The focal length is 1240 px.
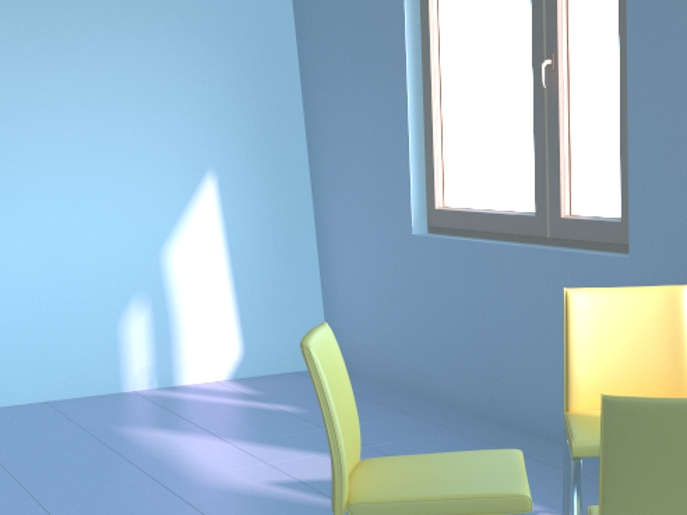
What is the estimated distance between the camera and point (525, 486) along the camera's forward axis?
259 centimetres

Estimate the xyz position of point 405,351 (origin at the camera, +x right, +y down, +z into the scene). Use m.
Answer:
(0.27, 0.41, 5.45)

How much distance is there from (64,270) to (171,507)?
2.04m

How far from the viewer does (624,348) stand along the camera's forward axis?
3.31 meters

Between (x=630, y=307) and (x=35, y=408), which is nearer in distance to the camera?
(x=630, y=307)

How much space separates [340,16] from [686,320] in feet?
9.71

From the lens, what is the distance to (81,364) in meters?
5.74

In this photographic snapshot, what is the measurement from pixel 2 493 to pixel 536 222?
2.07 m

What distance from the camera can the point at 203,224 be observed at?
5.98 m

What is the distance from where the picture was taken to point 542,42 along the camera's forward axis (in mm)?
4438

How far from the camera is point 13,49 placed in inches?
223

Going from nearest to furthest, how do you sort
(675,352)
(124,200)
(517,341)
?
1. (675,352)
2. (517,341)
3. (124,200)

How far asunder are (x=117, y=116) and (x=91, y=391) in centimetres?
126

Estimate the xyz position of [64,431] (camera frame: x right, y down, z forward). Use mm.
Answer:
(-1098, 696, 5059)

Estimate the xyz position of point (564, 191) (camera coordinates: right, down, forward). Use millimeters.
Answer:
(793, -237, 4400)

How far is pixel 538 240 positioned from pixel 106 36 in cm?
238

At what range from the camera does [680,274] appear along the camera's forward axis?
12.3 ft

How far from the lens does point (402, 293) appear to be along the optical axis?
5.44 metres

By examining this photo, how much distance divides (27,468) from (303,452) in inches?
38.1

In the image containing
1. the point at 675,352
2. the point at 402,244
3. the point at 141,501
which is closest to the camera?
the point at 675,352

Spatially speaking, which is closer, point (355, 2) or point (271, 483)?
point (271, 483)

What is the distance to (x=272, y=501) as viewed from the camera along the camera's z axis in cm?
391

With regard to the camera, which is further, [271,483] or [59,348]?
[59,348]
